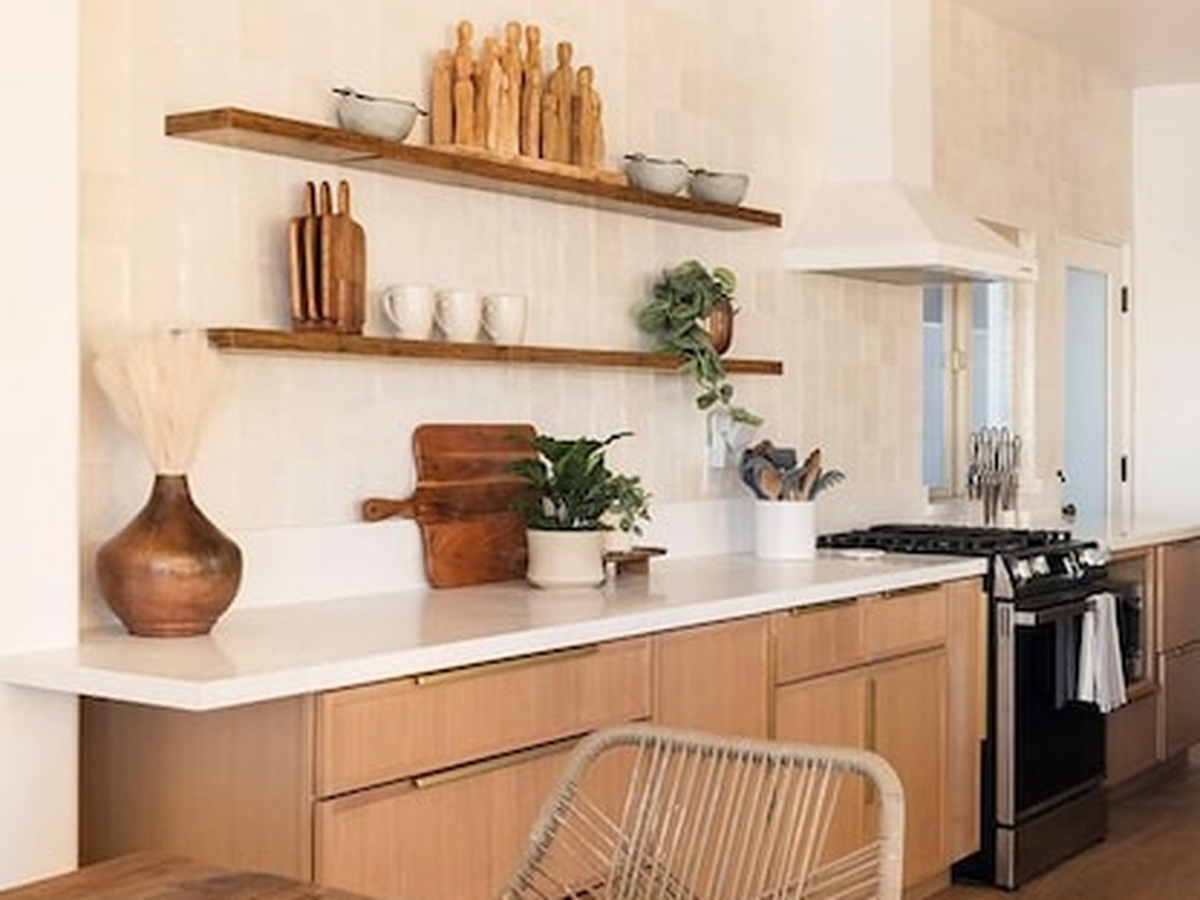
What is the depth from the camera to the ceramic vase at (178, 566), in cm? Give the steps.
Edge pixels: (169, 474), (169, 638)
True size parallel to the image plane ≈ 27.8 cm
Size in the image = 638 − 474 = 164 px
Focal length ≈ 1810 px
Distance from the camera = focal length × true size / size in the image = 1810 × 27.8 / 164 = 306.8 cm
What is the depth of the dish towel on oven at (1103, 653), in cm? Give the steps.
Edge pixels: (1098, 594), (1102, 714)
True size parallel to the image plane ≈ 34.3 cm
Size in the image = √((1102 − 1098)² + (714 − 594)²) = 120 px
Distance from the camera = focal length × true size / size in the image = 1810 × 34.3 / 120 = 517.4 cm
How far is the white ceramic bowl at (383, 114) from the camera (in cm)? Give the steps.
Edge pixels: (332, 93), (424, 112)
True size parallel to the image plane ≈ 18.7 cm
Size in the image = √((424 − 332)² + (112 − 93)²) = 94 px
Distance from the camera = focal length × true size / size in the image = 1810 × 18.7 / 94 = 360.1 cm
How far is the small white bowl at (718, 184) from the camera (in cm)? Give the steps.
Edge pixels: (687, 183), (749, 190)
True size parallel to the image plane ≈ 16.1 cm
Size in the image = √((749 − 687)² + (190 − 183)²) = 62 px
Distance from the camera = focal length × true size / size in the image = 1810 × 16.1 / 62 = 470.0 cm
